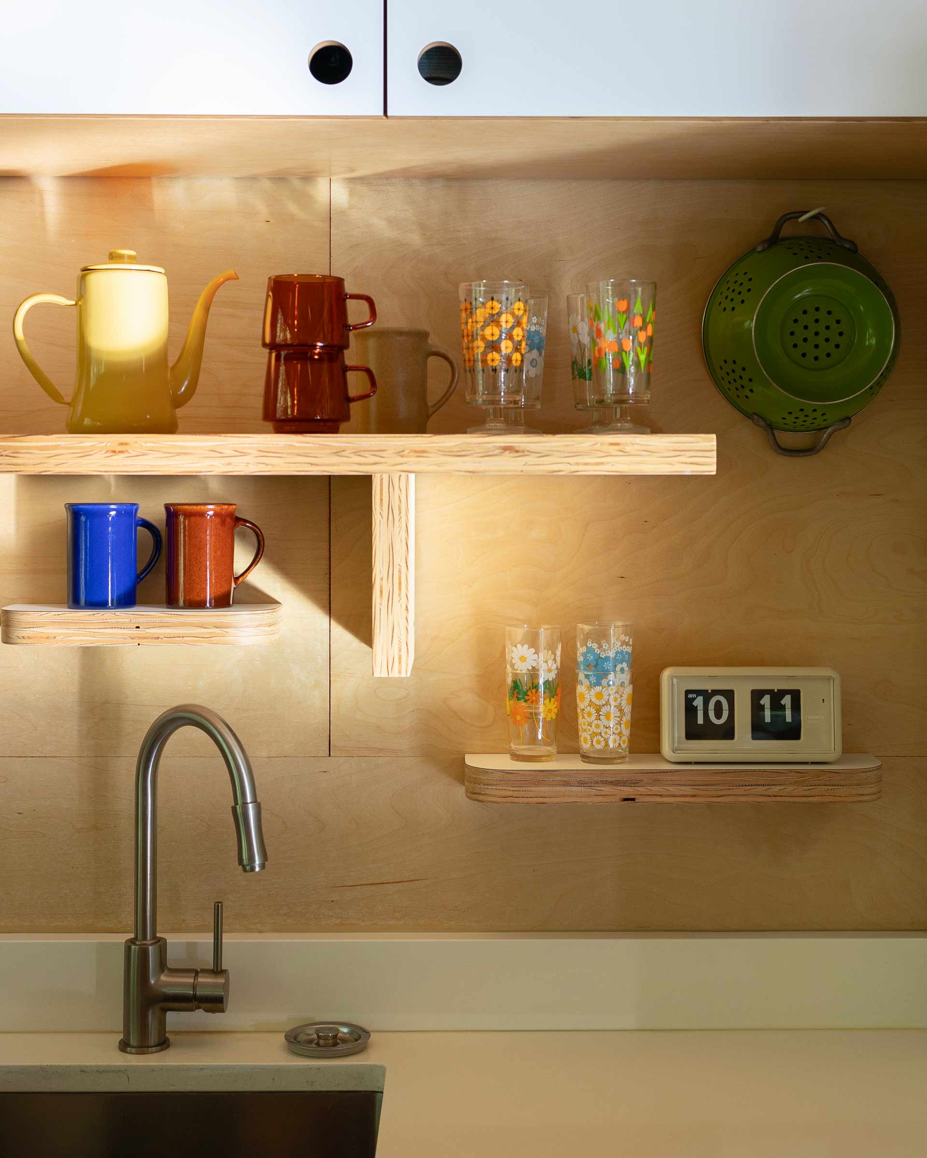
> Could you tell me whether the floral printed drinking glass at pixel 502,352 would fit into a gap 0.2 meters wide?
Yes
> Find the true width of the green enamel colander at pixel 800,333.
0.20 meters
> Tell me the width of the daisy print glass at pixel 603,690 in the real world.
0.06 meters
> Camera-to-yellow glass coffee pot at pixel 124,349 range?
1.63 meters
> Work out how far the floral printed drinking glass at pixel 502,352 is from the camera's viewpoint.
1.64 meters
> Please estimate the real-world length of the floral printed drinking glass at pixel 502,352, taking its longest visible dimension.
0.15 meters
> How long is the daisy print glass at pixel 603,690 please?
0.15 meters
